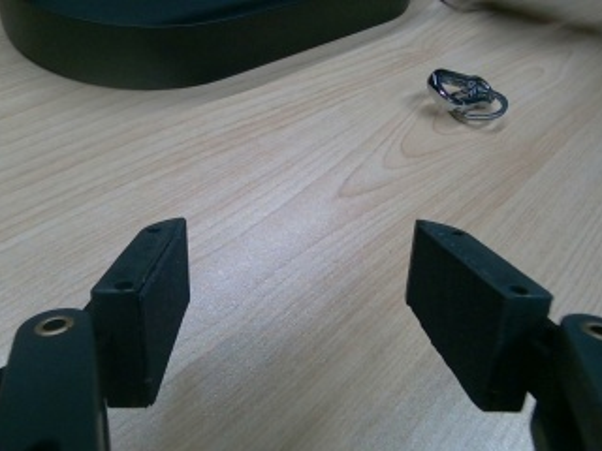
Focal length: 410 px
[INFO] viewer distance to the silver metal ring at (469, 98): 8.4 inches
